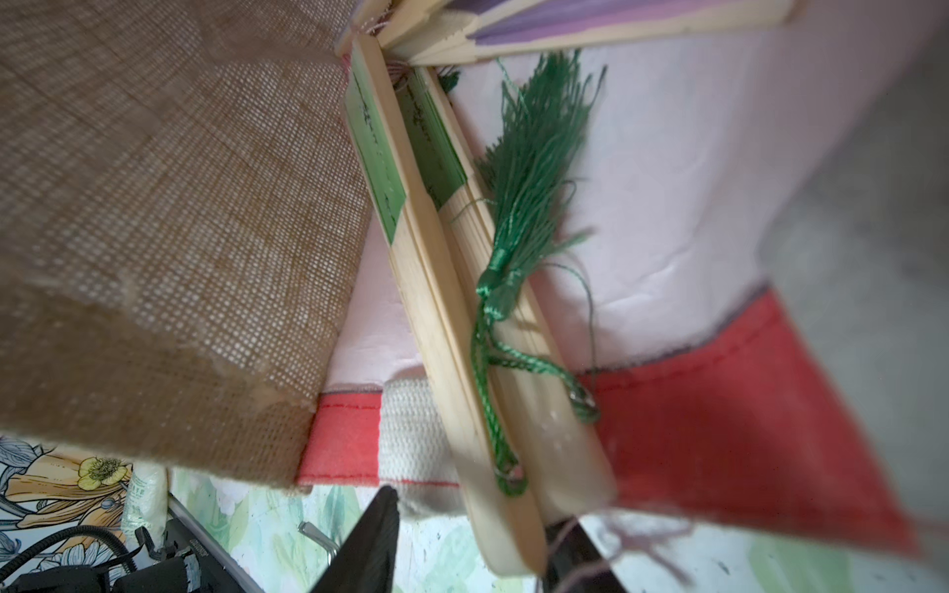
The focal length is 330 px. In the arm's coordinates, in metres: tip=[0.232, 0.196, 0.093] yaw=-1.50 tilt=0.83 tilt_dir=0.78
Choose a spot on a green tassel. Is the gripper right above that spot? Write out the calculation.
Green tassel: at (545, 109)
Where the gripper would land: (468, 497)
Offset right in the image ≈ 0.021 m
Offset up in the image ≈ 0.111 m
Image right, in the arm's axes = (cos(yaw), sin(yaw)) = (cos(-1.50), sin(-1.50)) = (0.071, -0.997)
Image up, in the arm's axes = (-sin(yaw), cos(yaw)) = (0.997, 0.071)
Move = offset right × image right + offset up × image up = 0.021 × (0.071, -0.997) + 0.111 × (0.997, 0.071) = (0.112, -0.013) m
Goal = tip + move = (0.232, 0.196) + (0.112, -0.013) = (0.344, 0.183) m
Length of the move = √(0.112² + (-0.013)²) = 0.113 m
Lined up (within 0.02 m)? 0.113 ≥ 0.02, so no
